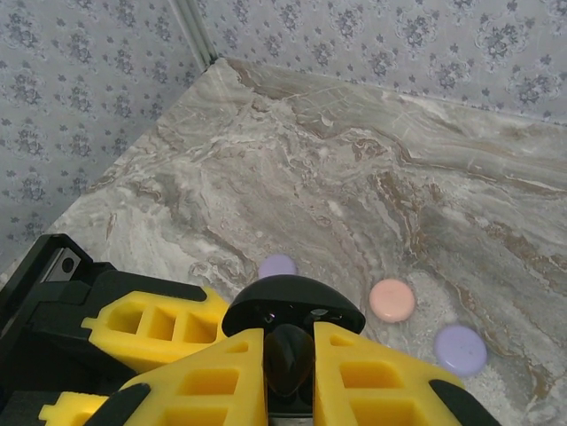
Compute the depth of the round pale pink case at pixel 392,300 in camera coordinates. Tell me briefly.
Around 38.9 cm.
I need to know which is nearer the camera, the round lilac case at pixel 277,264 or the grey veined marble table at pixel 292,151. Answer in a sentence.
The round lilac case is closest.
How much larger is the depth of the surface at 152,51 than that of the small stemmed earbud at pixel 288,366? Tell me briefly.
About 64.1 cm.
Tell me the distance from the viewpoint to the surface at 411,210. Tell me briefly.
Somewhere near 46.5 cm.
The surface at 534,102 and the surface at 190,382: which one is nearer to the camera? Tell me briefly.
The surface at 190,382, by the look of it.
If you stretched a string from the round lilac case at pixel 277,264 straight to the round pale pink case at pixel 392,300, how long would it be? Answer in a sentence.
It comes to 14.5 cm.
